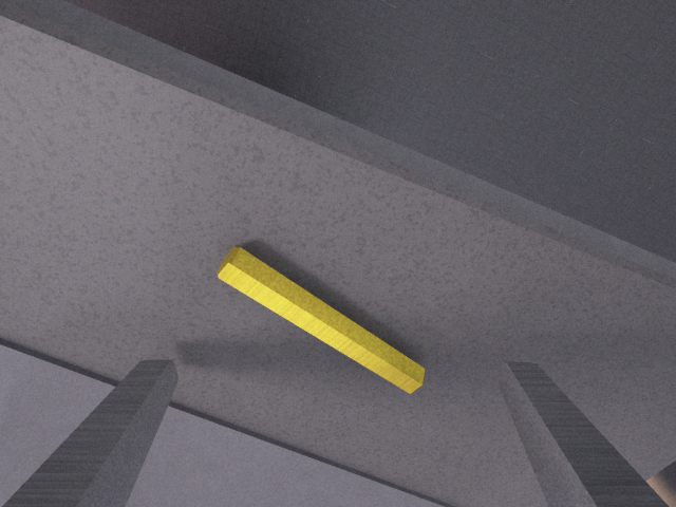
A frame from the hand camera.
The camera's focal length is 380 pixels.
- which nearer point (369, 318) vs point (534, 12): point (369, 318)
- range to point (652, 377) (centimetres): 12
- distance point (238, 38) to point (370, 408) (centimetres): 96
